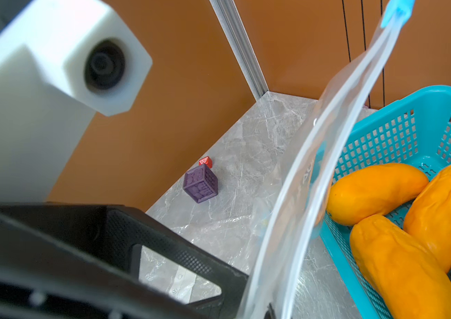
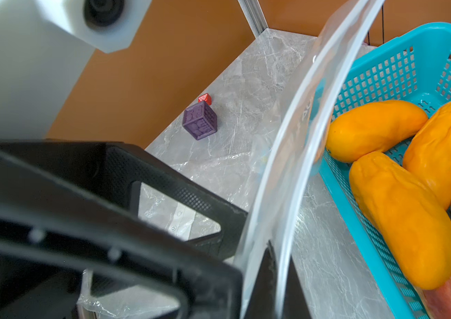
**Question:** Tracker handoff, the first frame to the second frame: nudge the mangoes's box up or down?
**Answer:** Up.

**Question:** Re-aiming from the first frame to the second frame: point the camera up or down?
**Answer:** Down.

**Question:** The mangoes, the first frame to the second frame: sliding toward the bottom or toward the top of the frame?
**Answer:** Toward the top.

